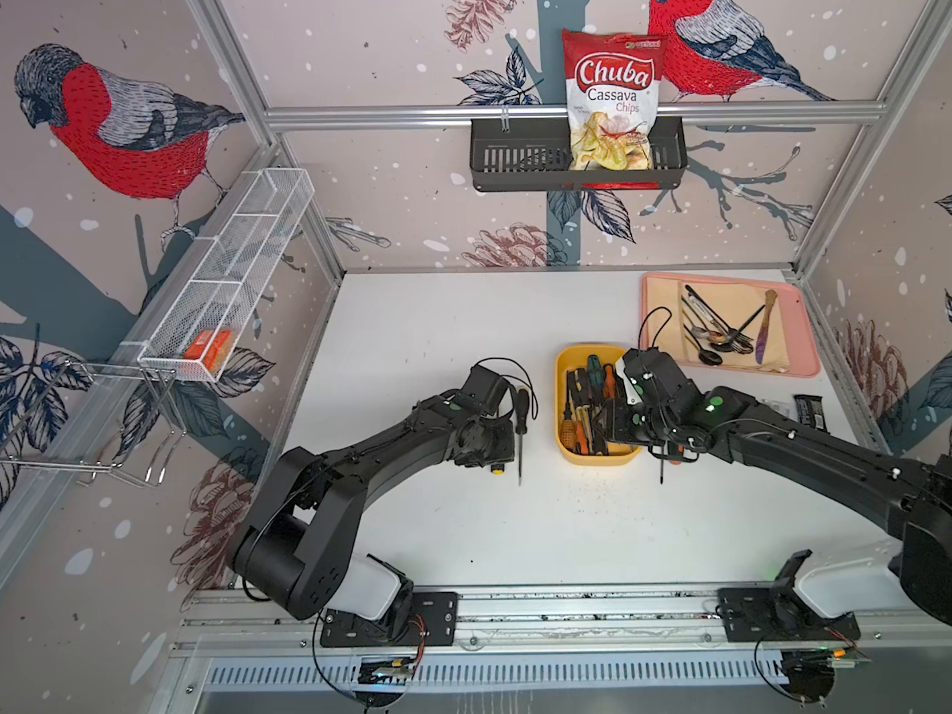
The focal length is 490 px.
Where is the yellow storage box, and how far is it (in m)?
(587, 376), 0.996 m
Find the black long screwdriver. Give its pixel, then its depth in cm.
(522, 409), 94.9 cm
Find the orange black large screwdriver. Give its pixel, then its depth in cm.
(679, 464), 89.3 cm
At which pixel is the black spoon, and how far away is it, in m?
(707, 357), 1.037 m
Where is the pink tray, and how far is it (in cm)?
(738, 325), 111.2 cm
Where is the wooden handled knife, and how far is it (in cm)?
(771, 295), 116.5 cm
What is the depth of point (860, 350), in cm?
106.2
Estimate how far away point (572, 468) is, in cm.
89.3
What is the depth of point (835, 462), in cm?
48.9
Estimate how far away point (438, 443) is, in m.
0.602
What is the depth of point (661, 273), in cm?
121.8
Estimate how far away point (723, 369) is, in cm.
103.1
